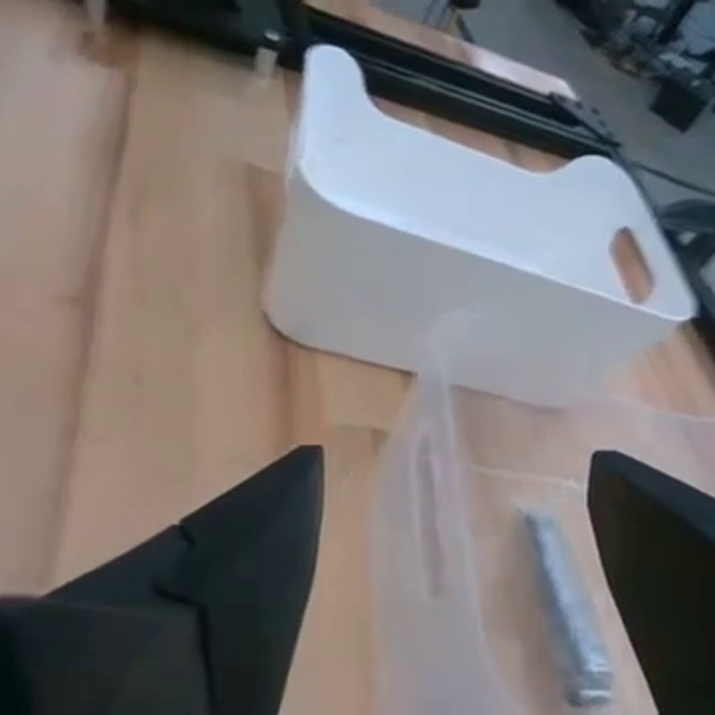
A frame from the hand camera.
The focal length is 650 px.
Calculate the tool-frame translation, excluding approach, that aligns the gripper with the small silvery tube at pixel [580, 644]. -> 0.053 m right / 0.128 m down
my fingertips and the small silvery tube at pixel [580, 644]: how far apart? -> 0.166 m
